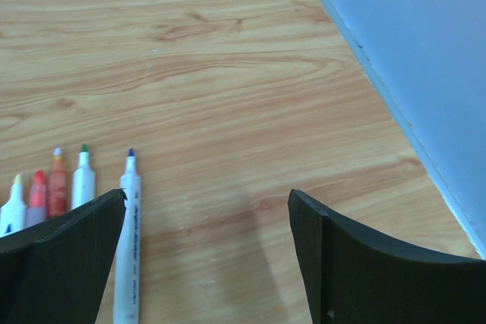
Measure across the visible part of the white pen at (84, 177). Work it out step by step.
Real size ≈ 1.3 cm
Edge pixels: (73, 176), (94, 178)
Apparent size = √((94 − 73)² + (178 − 176)²) = 21 px
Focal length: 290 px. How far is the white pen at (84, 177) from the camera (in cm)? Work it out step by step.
Depth = focal length × real size ÷ apparent size = 290 × 1.3 ÷ 21 = 18.0 cm
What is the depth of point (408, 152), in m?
0.245
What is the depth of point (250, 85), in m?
0.244
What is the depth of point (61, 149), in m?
0.194
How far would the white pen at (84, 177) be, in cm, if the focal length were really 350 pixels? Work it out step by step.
Depth = focal length × real size ÷ apparent size = 350 × 1.3 ÷ 21 = 21.7 cm
